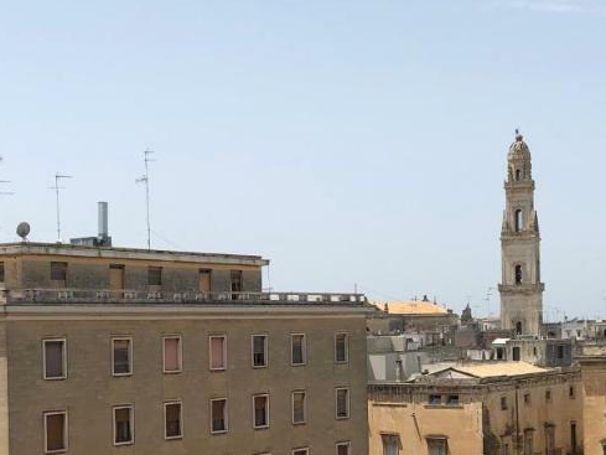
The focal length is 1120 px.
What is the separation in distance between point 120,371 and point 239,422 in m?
7.61

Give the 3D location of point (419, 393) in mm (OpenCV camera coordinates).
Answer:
(7014, 10013, 66707)

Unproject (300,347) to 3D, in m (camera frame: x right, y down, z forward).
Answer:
(-0.12, 6.07, 56.00)

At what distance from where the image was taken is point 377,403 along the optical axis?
68545mm

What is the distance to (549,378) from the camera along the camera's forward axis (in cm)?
7307

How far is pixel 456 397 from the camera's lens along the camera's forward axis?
6510 centimetres

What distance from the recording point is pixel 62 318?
44.3m

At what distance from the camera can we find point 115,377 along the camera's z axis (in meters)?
46.1

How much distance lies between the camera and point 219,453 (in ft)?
165

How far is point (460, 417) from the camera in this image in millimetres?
64915

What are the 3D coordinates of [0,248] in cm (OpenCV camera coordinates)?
(-1281, 95, 4790)

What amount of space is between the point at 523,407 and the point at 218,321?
83.7ft

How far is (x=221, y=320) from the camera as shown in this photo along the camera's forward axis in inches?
2032

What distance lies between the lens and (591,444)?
62.0 m

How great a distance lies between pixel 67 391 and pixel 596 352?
1254 inches
